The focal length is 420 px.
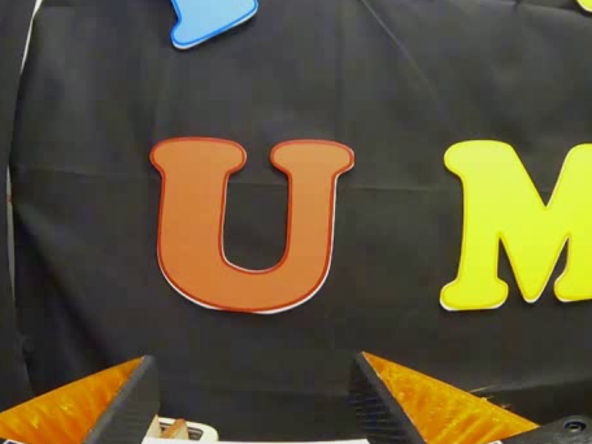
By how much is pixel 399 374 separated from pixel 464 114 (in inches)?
21.57

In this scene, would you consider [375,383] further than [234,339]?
No

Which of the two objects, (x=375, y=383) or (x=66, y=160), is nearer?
(x=375, y=383)

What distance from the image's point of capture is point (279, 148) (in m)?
0.59

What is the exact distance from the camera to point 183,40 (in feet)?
1.96

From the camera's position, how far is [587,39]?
0.52 meters

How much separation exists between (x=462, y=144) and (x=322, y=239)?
0.26 m

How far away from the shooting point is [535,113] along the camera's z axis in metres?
0.56

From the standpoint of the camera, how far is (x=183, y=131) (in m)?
0.60

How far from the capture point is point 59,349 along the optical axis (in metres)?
0.60

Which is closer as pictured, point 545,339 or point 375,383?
point 375,383

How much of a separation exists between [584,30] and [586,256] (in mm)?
436

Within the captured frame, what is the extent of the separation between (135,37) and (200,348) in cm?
59.0

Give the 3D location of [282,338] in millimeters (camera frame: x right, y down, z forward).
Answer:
(-18, 192, 581)

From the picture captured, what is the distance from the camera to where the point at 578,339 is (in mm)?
547

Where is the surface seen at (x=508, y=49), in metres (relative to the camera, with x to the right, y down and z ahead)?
(0.351, -0.303, 0.554)

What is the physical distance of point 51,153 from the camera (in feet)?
1.95

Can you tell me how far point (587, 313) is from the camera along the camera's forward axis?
54.8 cm

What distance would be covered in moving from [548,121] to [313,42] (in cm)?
40.5

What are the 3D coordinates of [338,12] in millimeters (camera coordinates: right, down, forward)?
(74, -381, 589)

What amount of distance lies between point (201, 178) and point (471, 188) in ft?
1.31
